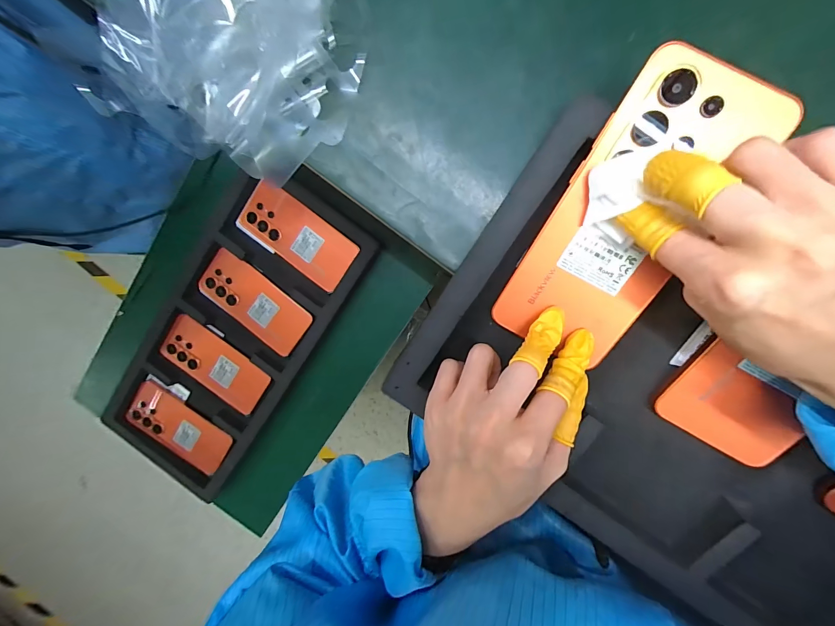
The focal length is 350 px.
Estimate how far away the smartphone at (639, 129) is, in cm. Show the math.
Edge pixels: (709, 54), (522, 336)
Physical span across the view ~ 19.3 cm
Span in pixels = sqrt((709 - 522)**2 + (336 - 54)**2) = 338 px
Depth = focal length * physical span / span in pixels = 350 * 19.3 / 338 = 20.0 cm
